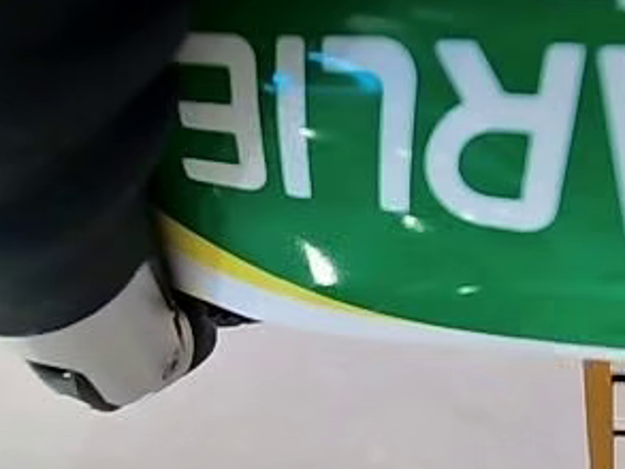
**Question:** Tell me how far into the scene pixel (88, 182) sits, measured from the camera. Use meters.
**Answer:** 0.079

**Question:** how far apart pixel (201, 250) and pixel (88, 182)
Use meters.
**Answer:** 0.020

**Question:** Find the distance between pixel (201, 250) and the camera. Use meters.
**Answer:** 0.093

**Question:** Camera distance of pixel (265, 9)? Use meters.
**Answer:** 0.096

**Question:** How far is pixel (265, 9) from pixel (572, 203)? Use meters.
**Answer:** 0.049

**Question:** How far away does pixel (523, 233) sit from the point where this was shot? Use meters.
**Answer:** 0.097

